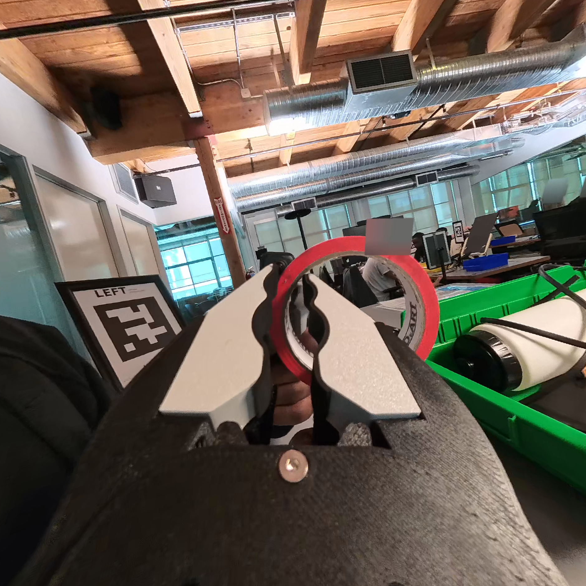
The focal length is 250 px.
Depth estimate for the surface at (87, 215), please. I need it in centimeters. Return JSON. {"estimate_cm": 272.9}
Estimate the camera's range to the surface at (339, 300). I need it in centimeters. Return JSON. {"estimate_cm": 10.8}
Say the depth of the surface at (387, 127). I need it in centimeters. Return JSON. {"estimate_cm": 402.6}
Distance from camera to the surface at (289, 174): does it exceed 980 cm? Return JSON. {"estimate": false}
